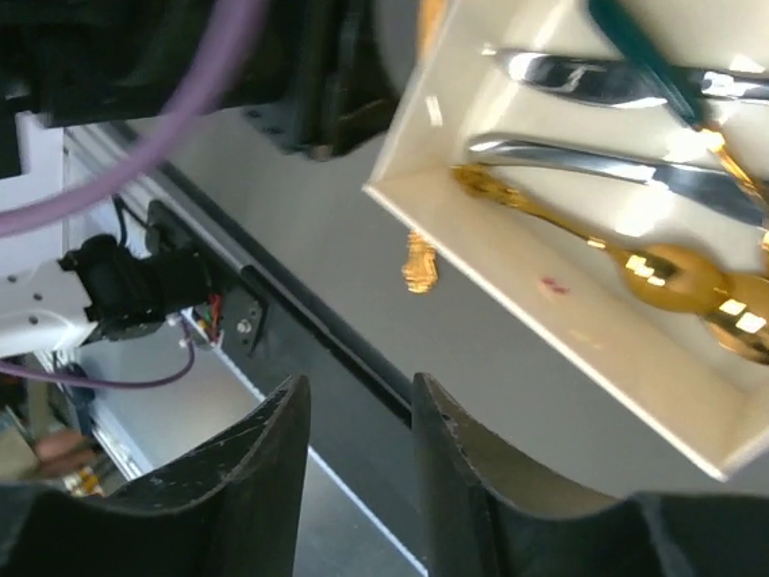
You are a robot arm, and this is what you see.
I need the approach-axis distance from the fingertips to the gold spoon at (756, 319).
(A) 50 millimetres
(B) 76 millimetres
(B) 76 millimetres

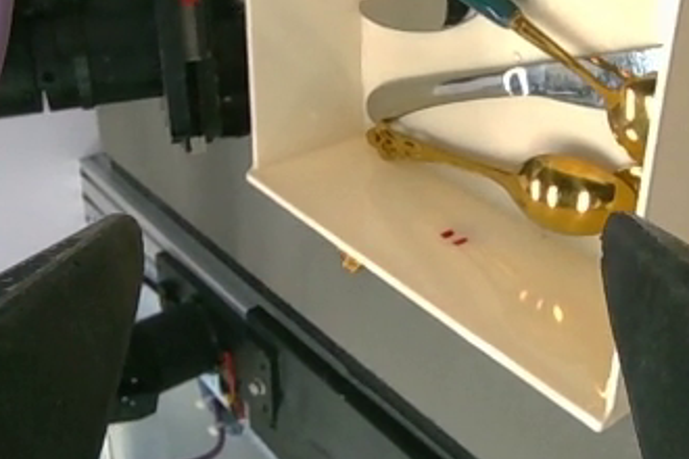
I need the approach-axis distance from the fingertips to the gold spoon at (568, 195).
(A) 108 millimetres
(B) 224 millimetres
(A) 108 millimetres

